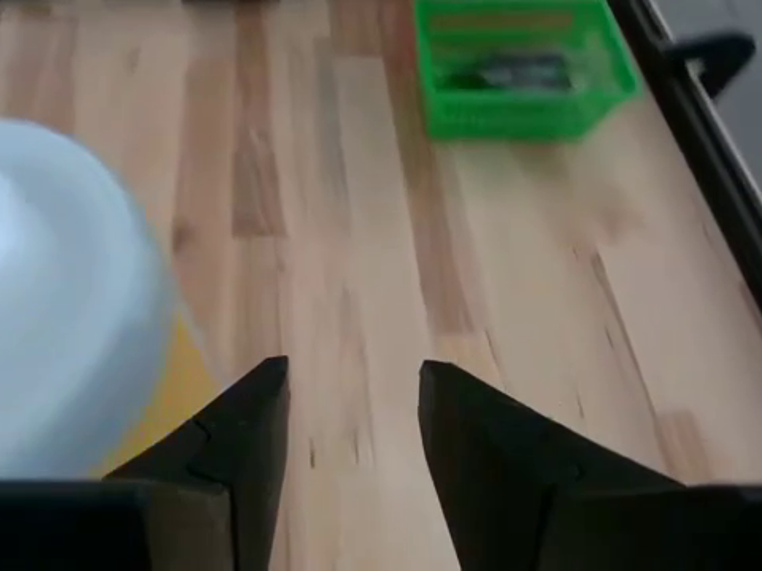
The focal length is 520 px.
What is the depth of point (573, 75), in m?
0.38
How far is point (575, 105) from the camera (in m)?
0.37
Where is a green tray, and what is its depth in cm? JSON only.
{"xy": [472, 30], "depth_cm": 43.6}
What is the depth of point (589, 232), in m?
0.38
